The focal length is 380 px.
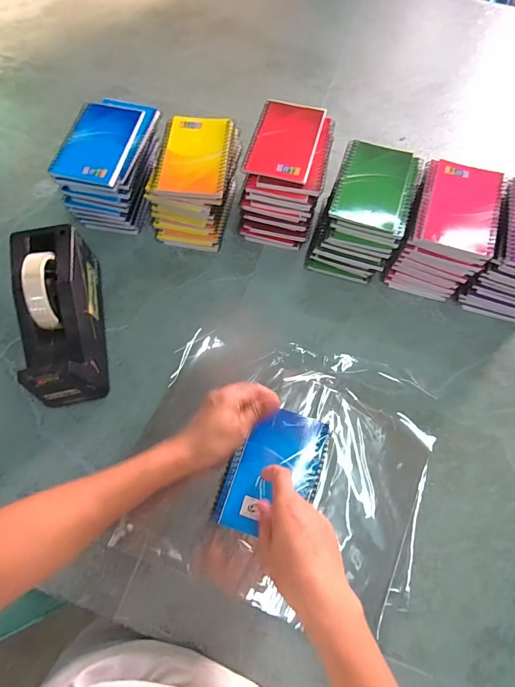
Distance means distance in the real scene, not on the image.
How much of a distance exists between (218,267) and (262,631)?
1.480ft

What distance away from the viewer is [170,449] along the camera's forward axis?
36.7 centimetres

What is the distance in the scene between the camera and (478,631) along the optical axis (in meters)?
0.40

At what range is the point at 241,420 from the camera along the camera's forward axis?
388 millimetres

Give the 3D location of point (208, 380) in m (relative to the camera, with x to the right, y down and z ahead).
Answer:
(-0.063, 0.047, 0.483)

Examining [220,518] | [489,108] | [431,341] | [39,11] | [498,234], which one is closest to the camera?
[220,518]

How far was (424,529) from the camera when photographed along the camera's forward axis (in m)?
0.43

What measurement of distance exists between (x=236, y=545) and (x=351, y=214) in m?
0.41

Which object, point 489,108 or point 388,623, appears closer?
point 388,623

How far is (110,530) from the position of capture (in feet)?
1.42

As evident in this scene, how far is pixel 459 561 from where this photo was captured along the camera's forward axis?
41.9 cm

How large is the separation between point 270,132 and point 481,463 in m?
0.50

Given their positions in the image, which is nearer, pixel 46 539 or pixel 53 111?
pixel 46 539

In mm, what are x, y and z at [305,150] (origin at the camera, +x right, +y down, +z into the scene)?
(64, -254, 498)

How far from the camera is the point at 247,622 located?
0.40m

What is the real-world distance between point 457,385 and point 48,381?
1.610ft

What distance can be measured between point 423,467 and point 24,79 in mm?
919

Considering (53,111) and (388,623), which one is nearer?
(388,623)

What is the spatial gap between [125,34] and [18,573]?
95.3cm

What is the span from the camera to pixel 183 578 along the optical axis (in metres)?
0.41

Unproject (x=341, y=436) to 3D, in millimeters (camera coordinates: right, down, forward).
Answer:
(104, 115, 469)

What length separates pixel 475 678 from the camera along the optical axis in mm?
386

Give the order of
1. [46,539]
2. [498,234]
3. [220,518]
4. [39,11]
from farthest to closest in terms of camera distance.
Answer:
[39,11], [498,234], [220,518], [46,539]
